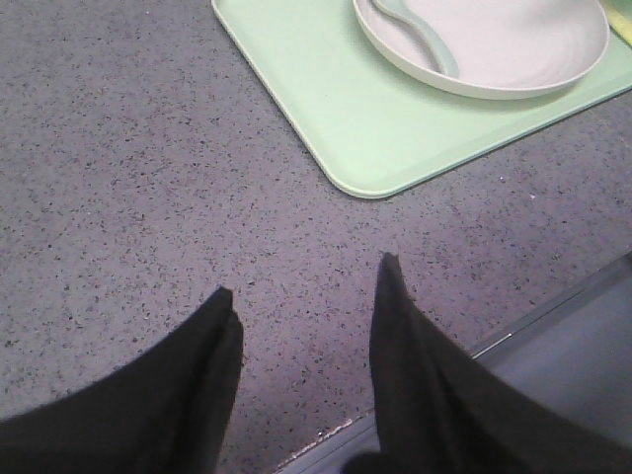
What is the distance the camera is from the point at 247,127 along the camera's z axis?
0.37 metres

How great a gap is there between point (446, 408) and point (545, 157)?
344 mm

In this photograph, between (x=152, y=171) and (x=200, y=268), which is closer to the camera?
(x=200, y=268)

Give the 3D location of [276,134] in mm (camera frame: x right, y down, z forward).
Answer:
(-30, -61, 369)

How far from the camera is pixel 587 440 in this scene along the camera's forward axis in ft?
0.21

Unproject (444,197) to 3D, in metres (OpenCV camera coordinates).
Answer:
(0.092, -0.012, 0.348)

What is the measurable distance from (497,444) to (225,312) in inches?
2.45

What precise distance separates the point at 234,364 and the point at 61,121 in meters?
0.32

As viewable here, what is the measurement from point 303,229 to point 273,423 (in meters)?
0.12

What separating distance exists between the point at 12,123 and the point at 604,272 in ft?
1.40

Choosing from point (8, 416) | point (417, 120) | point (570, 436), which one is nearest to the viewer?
point (570, 436)

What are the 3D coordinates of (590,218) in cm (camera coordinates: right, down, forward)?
(19.4, 0.3, 34.7)

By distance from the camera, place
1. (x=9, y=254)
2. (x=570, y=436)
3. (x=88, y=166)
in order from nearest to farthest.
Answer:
(x=570, y=436) < (x=9, y=254) < (x=88, y=166)

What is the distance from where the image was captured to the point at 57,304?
0.936ft

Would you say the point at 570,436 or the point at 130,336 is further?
the point at 130,336

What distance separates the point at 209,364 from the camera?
9.4 centimetres

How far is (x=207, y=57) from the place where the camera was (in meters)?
0.41

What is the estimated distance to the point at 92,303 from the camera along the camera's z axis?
0.943 feet

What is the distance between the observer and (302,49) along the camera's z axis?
0.42 metres

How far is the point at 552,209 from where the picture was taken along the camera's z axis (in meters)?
0.35

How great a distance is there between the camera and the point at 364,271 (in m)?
0.31

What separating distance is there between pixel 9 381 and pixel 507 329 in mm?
283
